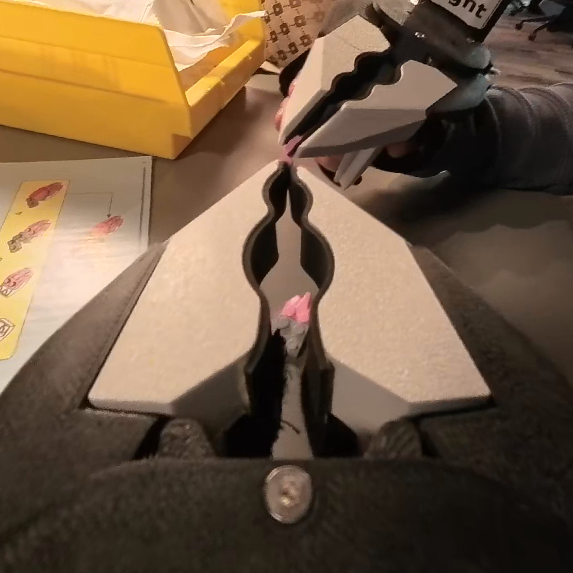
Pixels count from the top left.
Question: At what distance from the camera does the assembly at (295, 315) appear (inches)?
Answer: approx. 8.5 inches

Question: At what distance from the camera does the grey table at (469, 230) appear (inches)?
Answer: approx. 11.3 inches

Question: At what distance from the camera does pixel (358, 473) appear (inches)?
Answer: approx. 2.3 inches

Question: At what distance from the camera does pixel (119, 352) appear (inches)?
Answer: approx. 3.0 inches

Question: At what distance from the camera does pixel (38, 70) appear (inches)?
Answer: approx. 10.8 inches

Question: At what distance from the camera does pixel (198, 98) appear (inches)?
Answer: approx. 11.0 inches

